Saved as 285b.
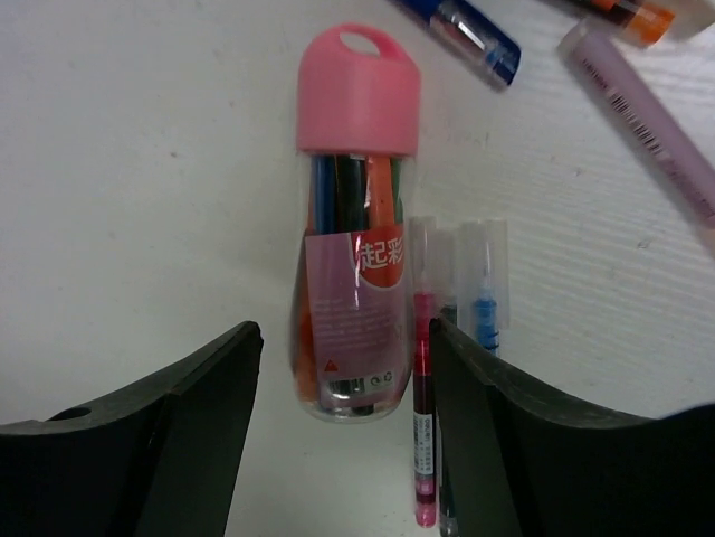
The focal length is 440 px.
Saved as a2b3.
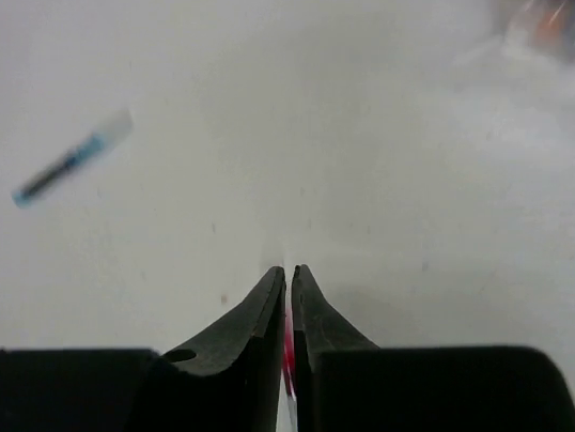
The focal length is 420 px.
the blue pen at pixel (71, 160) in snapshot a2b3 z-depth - 33 centimeters
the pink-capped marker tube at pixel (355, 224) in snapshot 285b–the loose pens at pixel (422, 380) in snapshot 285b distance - 7 centimeters
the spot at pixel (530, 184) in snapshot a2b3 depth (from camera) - 19 centimeters
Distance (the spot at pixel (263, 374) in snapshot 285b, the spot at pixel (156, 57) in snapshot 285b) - 15 centimeters
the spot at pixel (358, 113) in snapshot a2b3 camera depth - 23 centimeters
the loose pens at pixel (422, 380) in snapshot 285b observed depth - 18 centimeters
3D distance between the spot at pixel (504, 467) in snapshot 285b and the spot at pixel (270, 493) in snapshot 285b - 20 centimeters
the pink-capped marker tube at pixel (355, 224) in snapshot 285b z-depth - 15 centimeters
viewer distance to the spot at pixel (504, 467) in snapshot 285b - 7 centimeters
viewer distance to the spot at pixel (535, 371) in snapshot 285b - 18 centimeters
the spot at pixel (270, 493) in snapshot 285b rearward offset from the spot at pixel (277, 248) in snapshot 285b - 3 centimeters
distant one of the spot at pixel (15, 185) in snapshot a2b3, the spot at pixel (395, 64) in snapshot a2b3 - the spot at pixel (15, 185) in snapshot a2b3
